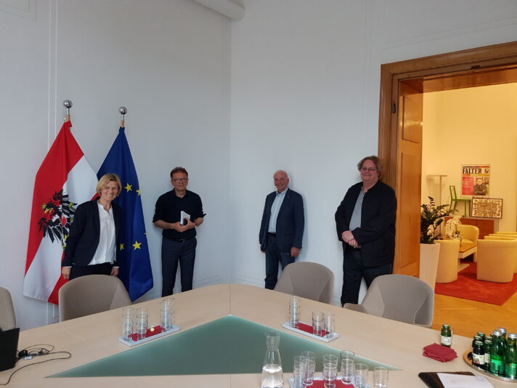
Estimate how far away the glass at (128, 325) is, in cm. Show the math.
Endpoints: (128, 307), (127, 339)
Real span ≈ 18.3 cm
Span in pixels = √((128 - 127)² + (339 - 307)²) = 32 px
Focal length ≈ 390 px
Depth = focal length × real span / span in pixels = 390 × 18.3 / 32 = 223.0 cm
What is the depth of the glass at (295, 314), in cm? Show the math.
Endpoints: (294, 296), (294, 327)
Real span ≈ 17.9 cm
Span in pixels = 327 - 296 = 31 px
Depth = focal length × real span / span in pixels = 390 × 17.9 / 31 = 225.2 cm
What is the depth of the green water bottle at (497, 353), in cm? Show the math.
Endpoints: (498, 330), (496, 375)
Real span ≈ 22.3 cm
Span in pixels = √((498 - 496)² + (375 - 330)²) = 45 px
Depth = focal length × real span / span in pixels = 390 × 22.3 / 45 = 193.3 cm
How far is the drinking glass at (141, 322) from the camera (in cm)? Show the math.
Endpoints: (141, 308), (141, 339)
Real span ≈ 17.8 cm
Span in pixels = 339 - 308 = 31 px
Depth = focal length × real span / span in pixels = 390 × 17.8 / 31 = 223.9 cm
